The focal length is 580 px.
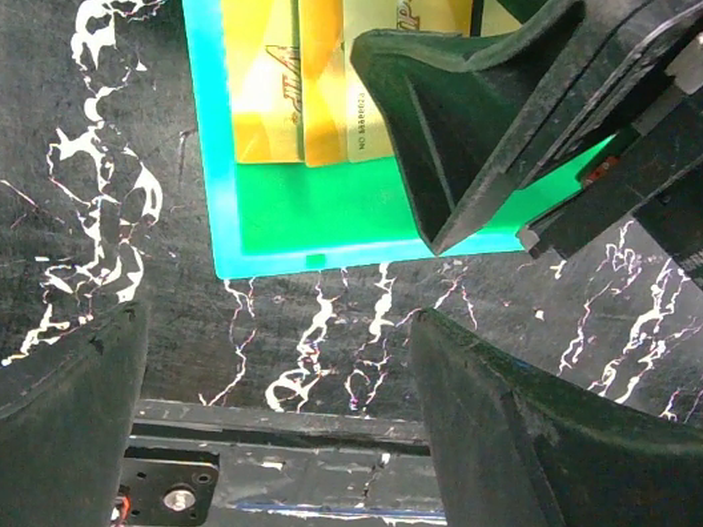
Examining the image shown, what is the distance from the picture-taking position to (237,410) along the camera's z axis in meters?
0.35

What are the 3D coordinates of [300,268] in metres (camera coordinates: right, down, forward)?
(-0.019, 0.002, 0.204)

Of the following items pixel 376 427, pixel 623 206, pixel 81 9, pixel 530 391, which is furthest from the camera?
pixel 376 427

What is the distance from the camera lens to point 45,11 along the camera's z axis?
0.682 feet

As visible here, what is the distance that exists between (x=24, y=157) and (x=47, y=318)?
0.301ft

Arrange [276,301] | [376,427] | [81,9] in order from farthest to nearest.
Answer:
[376,427] > [276,301] > [81,9]

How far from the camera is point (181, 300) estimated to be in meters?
0.30

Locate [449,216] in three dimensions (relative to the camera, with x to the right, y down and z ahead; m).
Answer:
(0.028, -0.014, 0.174)

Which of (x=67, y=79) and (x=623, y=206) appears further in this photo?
(x=67, y=79)

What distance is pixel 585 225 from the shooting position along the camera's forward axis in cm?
15.5

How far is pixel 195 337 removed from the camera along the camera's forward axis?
31.2 centimetres

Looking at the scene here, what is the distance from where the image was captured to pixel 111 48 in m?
0.22

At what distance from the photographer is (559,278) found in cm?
34.1

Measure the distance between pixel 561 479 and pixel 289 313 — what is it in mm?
249

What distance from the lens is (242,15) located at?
8.34 inches

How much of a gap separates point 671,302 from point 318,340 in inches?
8.52

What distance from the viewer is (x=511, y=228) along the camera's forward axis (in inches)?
8.36

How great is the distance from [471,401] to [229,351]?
0.24 m

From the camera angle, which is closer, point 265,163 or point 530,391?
point 530,391

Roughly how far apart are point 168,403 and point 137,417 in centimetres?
2.2

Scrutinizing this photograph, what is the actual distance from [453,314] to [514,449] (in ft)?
0.84

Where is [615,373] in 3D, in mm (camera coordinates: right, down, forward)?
(172, 72, 399)
